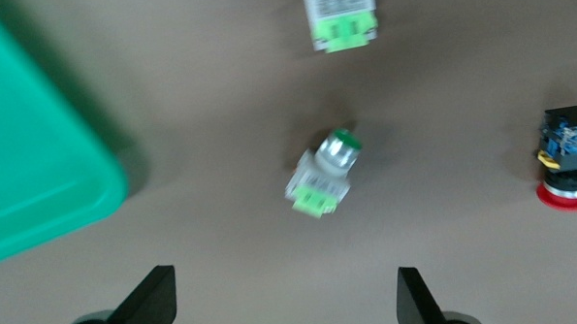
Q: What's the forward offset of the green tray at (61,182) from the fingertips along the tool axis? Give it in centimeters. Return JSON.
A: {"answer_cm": 13.0}
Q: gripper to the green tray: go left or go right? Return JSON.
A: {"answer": "left"}
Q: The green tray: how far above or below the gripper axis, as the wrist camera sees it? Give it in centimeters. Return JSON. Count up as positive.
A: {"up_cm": 1.2}
